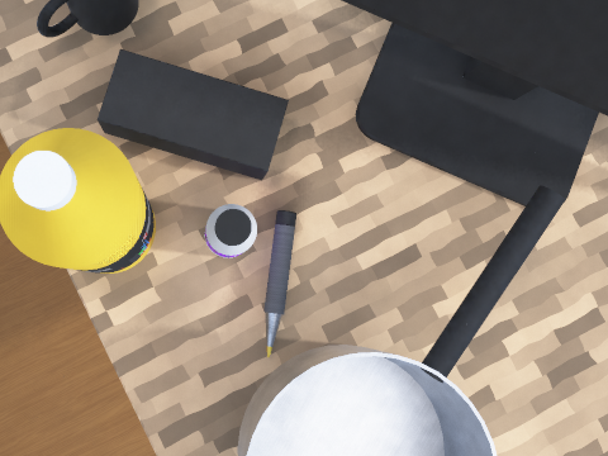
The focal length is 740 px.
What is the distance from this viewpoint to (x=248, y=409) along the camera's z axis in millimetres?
665

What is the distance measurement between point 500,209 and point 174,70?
1.116ft

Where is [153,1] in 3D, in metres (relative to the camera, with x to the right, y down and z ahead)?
(-0.146, -0.220, 0.701)

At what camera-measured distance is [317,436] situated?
0.689 metres

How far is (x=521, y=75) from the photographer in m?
0.656

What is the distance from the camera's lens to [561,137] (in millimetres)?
741

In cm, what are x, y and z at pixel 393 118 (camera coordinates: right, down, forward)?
(8.5, -10.5, 71.7)

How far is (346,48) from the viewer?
726 millimetres

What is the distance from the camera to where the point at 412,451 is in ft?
2.299

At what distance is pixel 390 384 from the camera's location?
70.3 cm

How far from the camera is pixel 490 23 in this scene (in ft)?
1.924
